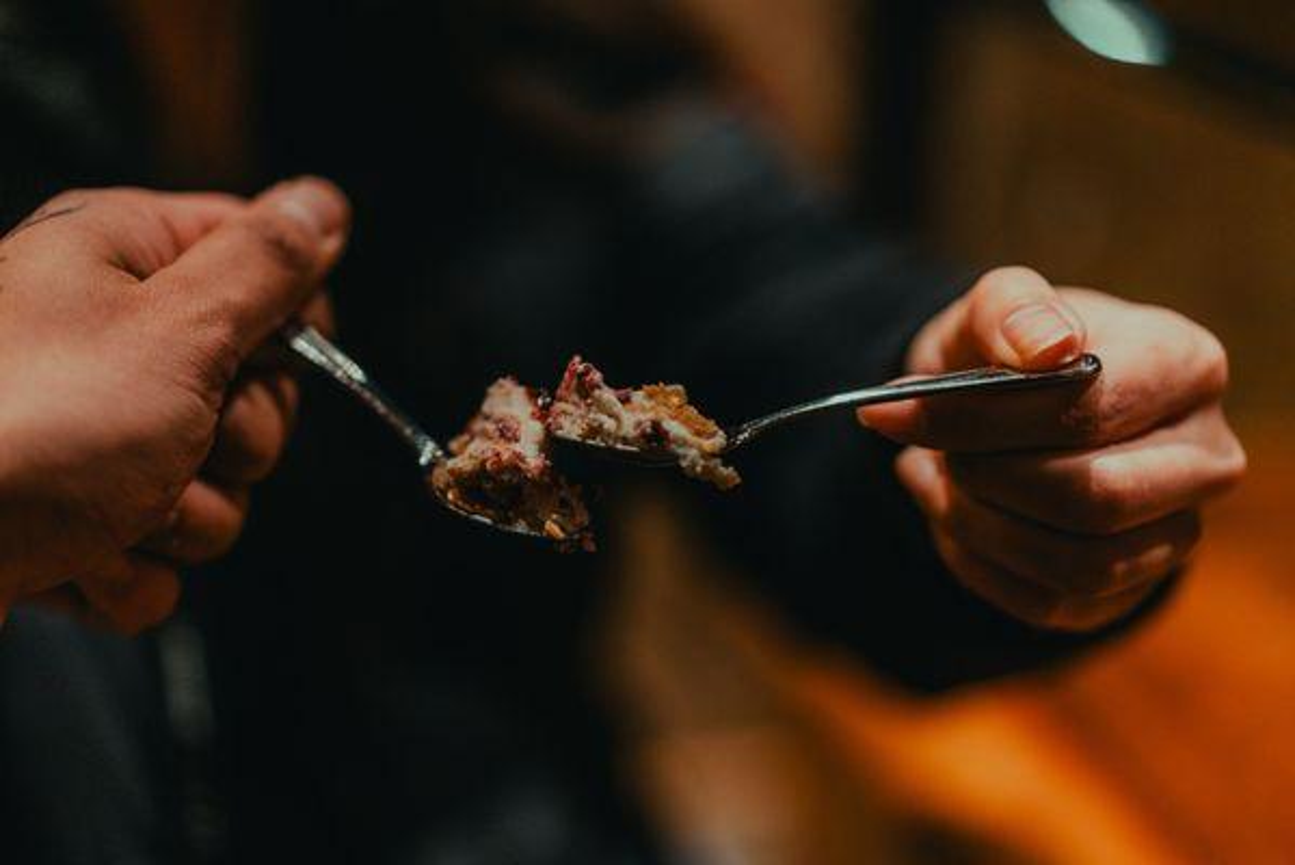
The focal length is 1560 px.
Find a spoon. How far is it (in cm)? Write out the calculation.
Position in the image: (865, 398)
Edge pixels: (563, 442), (1099, 360)
Span in the image = sqrt((1099 - 563)**2 + (442 - 360)**2) = 542 px
True span ~ 13.0 cm
Depth = focal length * true span / span in the image = 1560 * 13.0 / 542 = 37.4 cm
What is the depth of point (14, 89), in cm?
55.7
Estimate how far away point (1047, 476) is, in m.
0.390
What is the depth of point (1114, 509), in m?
0.389
